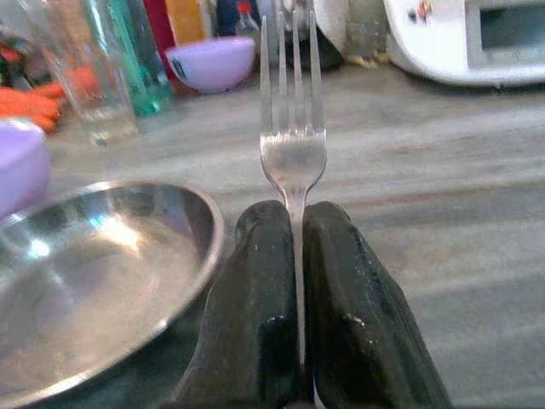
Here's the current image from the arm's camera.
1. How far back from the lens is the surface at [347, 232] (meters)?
0.075 meters
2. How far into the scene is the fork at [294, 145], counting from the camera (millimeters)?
125 millimeters
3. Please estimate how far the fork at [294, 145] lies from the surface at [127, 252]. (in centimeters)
12.5 centimeters
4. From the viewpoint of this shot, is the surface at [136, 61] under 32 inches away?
Yes
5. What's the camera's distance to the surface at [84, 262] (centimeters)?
19.7 centimeters
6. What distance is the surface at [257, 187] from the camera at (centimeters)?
24.7 centimeters
